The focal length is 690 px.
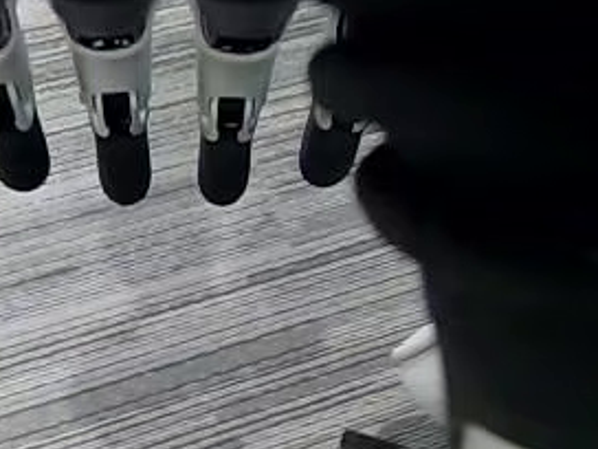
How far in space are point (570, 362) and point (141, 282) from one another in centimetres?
51.8

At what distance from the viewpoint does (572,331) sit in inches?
2.77

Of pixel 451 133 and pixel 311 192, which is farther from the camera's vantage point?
pixel 311 192

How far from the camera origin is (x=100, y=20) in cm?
11.9

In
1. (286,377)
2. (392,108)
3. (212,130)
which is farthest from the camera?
(286,377)

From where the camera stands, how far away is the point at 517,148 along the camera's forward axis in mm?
65

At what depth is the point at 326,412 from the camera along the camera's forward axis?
53.9cm

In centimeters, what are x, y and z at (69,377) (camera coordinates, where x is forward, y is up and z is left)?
(51.6, -11.9, 18.1)

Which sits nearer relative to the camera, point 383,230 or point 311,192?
point 383,230

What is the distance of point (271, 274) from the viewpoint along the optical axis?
1.930 ft

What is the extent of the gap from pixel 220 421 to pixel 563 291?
48.4 cm

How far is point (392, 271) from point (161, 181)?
0.706 ft

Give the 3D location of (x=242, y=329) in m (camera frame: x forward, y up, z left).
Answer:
(0.561, -0.086, 0.046)

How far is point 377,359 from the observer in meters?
0.568

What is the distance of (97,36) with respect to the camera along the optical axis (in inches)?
5.12

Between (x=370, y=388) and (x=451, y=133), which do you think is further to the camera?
(x=370, y=388)

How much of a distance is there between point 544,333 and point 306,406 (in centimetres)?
48.6

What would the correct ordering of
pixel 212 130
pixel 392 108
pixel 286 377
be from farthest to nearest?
pixel 286 377 → pixel 212 130 → pixel 392 108

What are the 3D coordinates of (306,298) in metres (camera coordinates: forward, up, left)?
(0.584, -0.062, -0.006)

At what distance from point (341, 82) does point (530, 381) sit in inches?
1.52

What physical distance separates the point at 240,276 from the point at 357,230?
113mm

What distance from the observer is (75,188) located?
59.2cm

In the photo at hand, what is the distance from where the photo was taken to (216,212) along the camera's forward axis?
606 millimetres
